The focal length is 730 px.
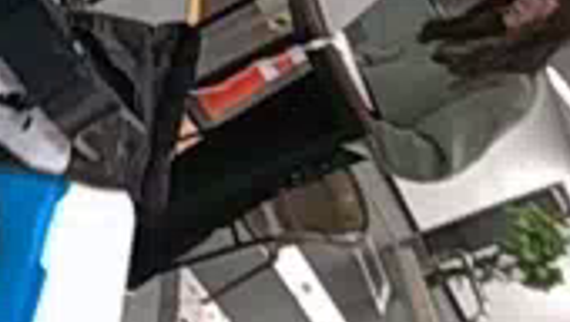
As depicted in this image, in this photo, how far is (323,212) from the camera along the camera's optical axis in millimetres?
2587

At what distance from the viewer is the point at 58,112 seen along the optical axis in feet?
0.888

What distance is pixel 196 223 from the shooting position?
2.088 m

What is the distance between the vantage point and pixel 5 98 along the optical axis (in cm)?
28.6

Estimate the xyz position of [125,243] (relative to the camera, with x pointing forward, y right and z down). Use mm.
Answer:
(796, -179, 92)

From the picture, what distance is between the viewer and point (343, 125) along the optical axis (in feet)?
6.522

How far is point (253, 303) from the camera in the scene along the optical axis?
3425 mm

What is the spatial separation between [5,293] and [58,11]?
0.830 feet

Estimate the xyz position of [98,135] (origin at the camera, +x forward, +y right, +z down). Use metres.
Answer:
(0.288, -0.076, -0.010)

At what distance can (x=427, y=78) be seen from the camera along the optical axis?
83.36 inches

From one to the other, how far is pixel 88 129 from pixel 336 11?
1.539 meters

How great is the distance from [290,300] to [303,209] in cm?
155.0

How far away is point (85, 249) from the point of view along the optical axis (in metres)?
0.706

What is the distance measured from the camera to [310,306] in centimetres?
433.7

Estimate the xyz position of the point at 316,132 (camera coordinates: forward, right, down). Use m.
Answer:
(2.006, 0.074, -0.077)
